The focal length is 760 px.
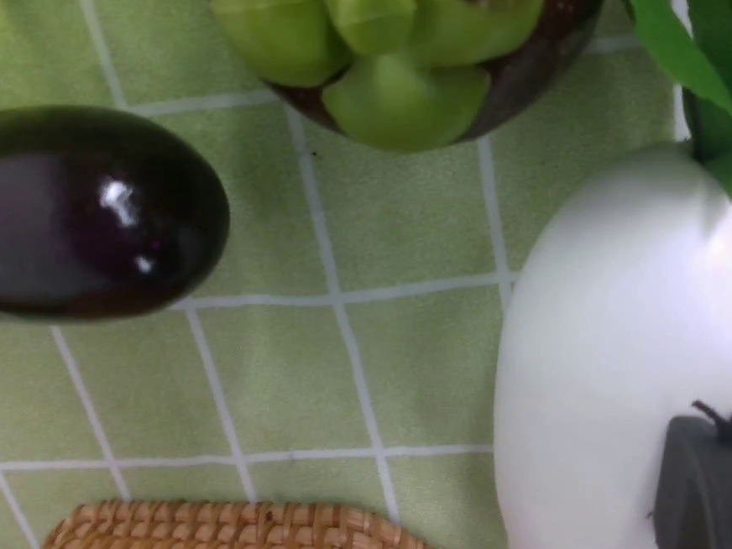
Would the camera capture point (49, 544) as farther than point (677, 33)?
Yes

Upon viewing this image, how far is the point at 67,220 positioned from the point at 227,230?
0.028 metres

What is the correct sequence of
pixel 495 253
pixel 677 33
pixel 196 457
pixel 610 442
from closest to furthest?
pixel 677 33, pixel 610 442, pixel 495 253, pixel 196 457

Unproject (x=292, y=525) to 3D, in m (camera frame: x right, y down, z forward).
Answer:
(-0.019, 0.064, 0.195)

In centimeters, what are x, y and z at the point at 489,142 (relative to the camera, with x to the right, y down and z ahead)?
(2.5, -2.6, 15.0)

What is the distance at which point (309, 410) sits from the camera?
18.9cm

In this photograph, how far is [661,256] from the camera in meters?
0.105

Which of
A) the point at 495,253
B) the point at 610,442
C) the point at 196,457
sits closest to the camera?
the point at 610,442

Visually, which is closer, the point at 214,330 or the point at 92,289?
the point at 92,289

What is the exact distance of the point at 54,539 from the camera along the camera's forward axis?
0.708ft

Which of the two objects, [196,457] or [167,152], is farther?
[196,457]

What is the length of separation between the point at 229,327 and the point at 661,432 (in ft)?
0.359

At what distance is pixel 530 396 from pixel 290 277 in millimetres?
73

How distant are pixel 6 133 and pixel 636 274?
100 millimetres

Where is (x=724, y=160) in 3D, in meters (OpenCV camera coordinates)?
(0.049, -0.016, 0.101)

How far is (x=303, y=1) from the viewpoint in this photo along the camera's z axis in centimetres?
8.8

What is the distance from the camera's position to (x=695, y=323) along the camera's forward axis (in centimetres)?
10.1

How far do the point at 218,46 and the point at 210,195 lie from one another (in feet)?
0.131

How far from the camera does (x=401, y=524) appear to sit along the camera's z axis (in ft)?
0.642

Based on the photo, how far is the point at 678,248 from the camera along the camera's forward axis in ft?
0.341

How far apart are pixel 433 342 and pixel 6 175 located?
0.091m

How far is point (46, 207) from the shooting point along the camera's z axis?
12.3 cm

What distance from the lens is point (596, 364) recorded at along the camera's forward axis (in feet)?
0.354
